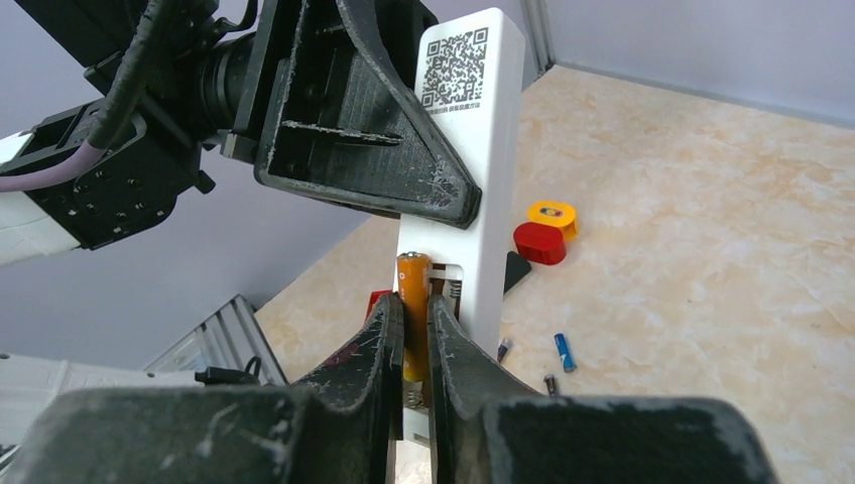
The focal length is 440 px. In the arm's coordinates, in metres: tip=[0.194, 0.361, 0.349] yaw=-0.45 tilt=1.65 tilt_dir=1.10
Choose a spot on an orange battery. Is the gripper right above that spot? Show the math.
Orange battery: pixel (413, 262)
Spot straight below the gripper: (416, 305)
Gap right in the image ≈ 0.007 m
Gap up in the image ≈ 0.002 m
Image right, in the arm's axes = (cos(yaw), sin(yaw)) = (cos(-0.45), sin(-0.45)) = (0.900, -0.435)
Image up, in the arm's axes = (-sin(yaw), cos(yaw)) = (0.435, 0.900)
Move = gap right × image right + gap up × image up = 0.007 × (0.900, -0.435) + 0.002 × (0.435, 0.900) = (0.007, -0.001) m
Target = tip + move = (0.194, 0.361) + (0.007, -0.001) = (0.201, 0.360) m
Distance to move = √(0.007² + (-0.001)²) = 0.007 m
Lined up (within 0.02 m)? 0.007 < 0.02, so yes
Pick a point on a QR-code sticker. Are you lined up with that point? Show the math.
QR-code sticker: pixel (453, 90)
Spot straight below the gripper: (416, 305)
Gap right in the image ≈ 0.030 m
Gap up in the image ≈ 0.052 m
Image right, in the arm's axes = (cos(yaw), sin(yaw)) = (cos(-0.45), sin(-0.45)) = (0.900, -0.435)
Image up, in the arm's axes = (-sin(yaw), cos(yaw)) = (0.435, 0.900)
Move = gap right × image right + gap up × image up = 0.030 × (0.900, -0.435) + 0.052 × (0.435, 0.900) = (0.050, 0.034) m
Target = tip + move = (0.194, 0.361) + (0.050, 0.034) = (0.244, 0.395) m
Distance to move = √(0.050² + 0.034²) = 0.060 m
Lined up (within 0.02 m)? 0.060 ≥ 0.02, so no
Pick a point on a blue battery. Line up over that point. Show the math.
Blue battery: pixel (568, 363)
Spot straight below the gripper: (416, 305)
Gap right in the image ≈ 0.041 m
Gap up in the image ≈ 0.141 m (measured in the arm's xy plane; from this camera angle, the point appears below the landing spot)
Image right, in the arm's axes = (cos(yaw), sin(yaw)) = (cos(-0.45), sin(-0.45)) = (0.900, -0.435)
Image up, in the arm's axes = (-sin(yaw), cos(yaw)) = (0.435, 0.900)
Move = gap right × image right + gap up × image up = 0.041 × (0.900, -0.435) + 0.141 × (0.435, 0.900) = (0.098, 0.109) m
Target = tip + move = (0.194, 0.361) + (0.098, 0.109) = (0.292, 0.470) m
Distance to move = √(0.098² + 0.109²) = 0.147 m
Lined up before moving (within 0.02 m)? 0.147 ≥ 0.02, so no
